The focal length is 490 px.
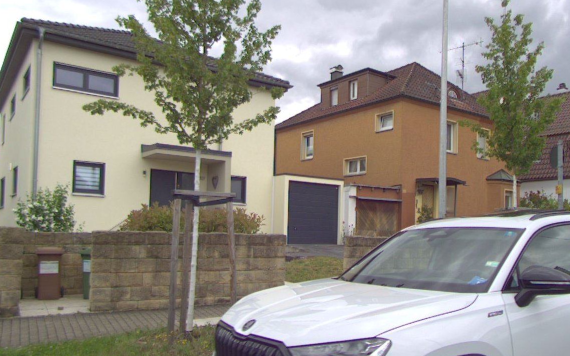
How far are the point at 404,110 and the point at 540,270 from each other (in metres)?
19.3

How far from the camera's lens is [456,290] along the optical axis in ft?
9.81

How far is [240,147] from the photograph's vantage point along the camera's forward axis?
18.9 m

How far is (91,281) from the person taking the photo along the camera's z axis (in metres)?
7.96

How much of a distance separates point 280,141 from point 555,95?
21398 mm

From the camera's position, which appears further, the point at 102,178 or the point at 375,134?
the point at 375,134

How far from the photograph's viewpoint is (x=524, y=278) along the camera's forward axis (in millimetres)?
3077

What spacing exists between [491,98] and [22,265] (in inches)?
357

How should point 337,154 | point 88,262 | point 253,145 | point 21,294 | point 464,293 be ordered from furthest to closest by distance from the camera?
point 337,154 > point 253,145 > point 21,294 > point 88,262 > point 464,293

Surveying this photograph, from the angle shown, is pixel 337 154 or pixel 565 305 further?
pixel 337 154

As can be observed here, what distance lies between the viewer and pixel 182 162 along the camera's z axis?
57.7ft

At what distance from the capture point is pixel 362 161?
2385 centimetres

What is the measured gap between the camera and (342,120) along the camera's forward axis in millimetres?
24693

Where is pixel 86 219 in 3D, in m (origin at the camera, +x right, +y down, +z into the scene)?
(-6.25, 1.26, 15.66)

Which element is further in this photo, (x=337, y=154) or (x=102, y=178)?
(x=337, y=154)

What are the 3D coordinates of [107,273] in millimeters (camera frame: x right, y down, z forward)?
(-2917, 1505, 8101)

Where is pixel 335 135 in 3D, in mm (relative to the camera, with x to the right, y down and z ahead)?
(2556, -2042, 25110)

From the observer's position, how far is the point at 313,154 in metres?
26.4

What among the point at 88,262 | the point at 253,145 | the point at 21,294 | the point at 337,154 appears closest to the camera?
the point at 88,262

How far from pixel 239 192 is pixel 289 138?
33.1 ft

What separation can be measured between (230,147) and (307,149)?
949 cm

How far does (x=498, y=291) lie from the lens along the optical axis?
2.98 metres

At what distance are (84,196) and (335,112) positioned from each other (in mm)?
13428
